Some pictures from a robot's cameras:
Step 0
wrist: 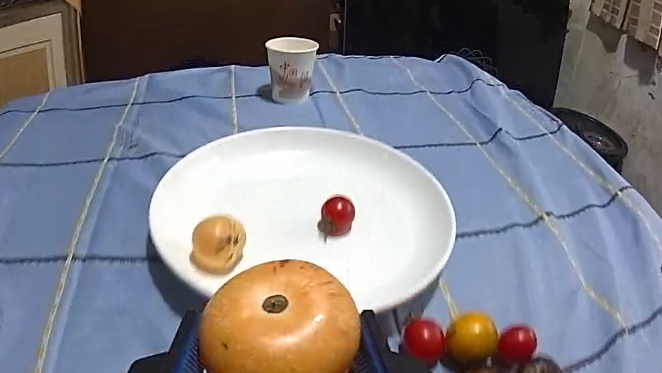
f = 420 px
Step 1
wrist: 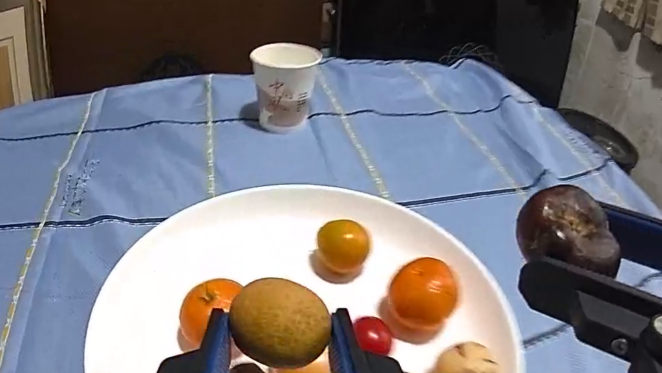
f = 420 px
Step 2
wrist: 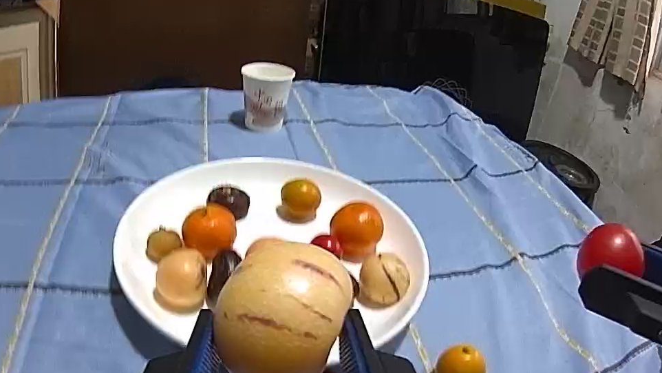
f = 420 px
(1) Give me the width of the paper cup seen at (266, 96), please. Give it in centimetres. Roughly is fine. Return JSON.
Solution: {"value_cm": 6}
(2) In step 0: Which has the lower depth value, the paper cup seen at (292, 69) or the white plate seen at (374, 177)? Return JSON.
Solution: {"value": "white plate"}
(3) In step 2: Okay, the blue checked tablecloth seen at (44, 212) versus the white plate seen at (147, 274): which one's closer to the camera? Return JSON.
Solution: {"value": "white plate"}
